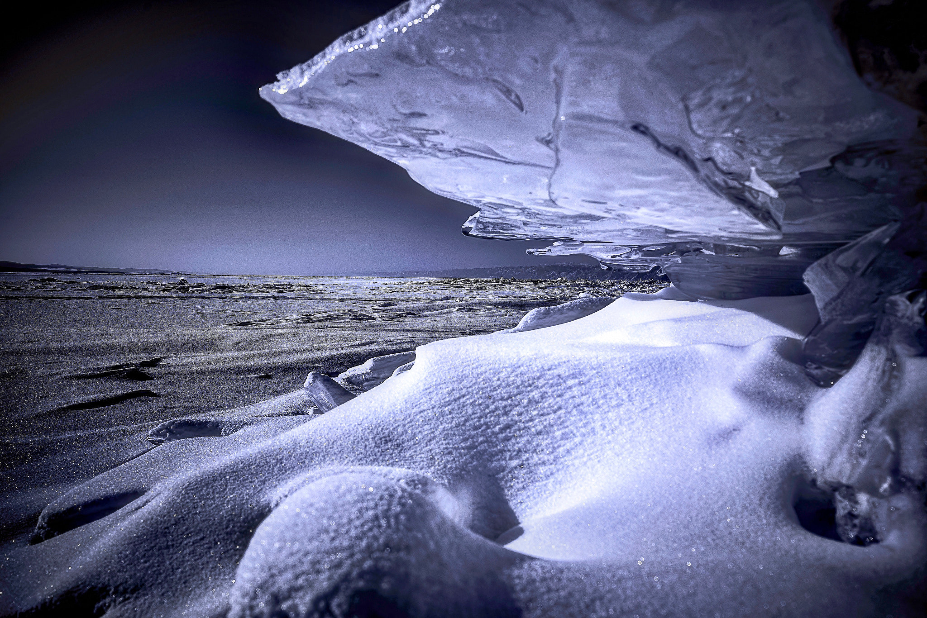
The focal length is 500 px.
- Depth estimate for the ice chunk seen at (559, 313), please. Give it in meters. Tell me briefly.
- Looks like 1.7m.
